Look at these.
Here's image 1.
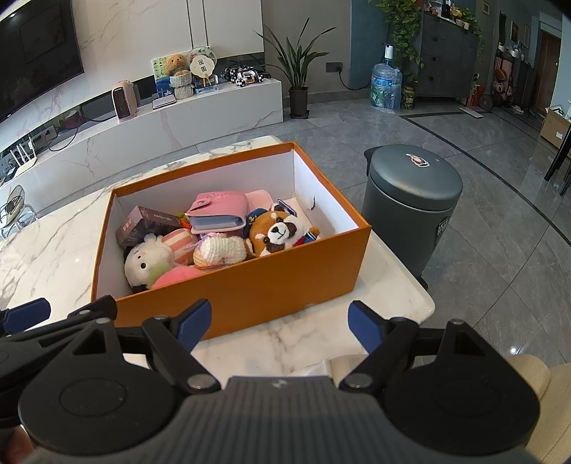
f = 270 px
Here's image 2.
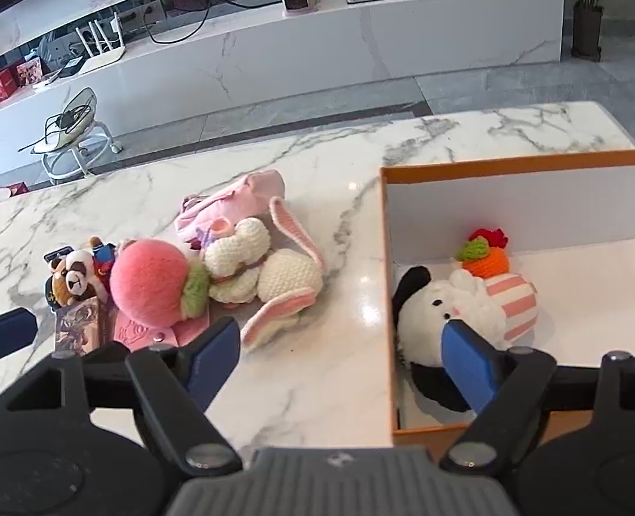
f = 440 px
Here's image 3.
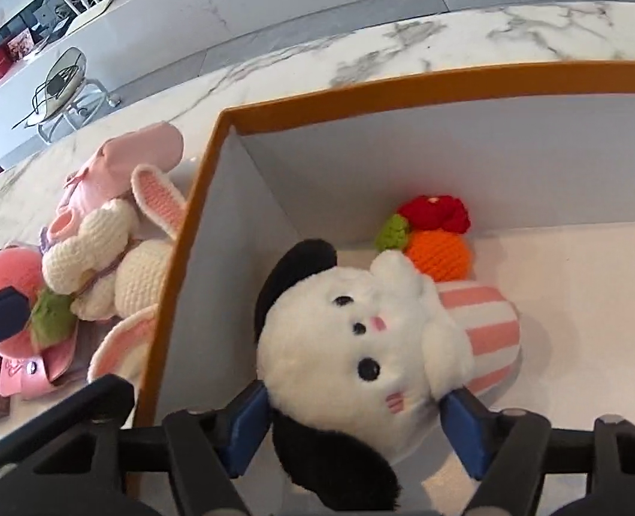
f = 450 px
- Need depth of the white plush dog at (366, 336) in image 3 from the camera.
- 5.0 inches
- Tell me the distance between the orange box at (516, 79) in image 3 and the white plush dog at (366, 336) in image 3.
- 4.5 inches
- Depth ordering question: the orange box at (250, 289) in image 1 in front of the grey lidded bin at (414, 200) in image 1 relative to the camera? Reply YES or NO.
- YES
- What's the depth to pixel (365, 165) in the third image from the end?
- 52.0 inches
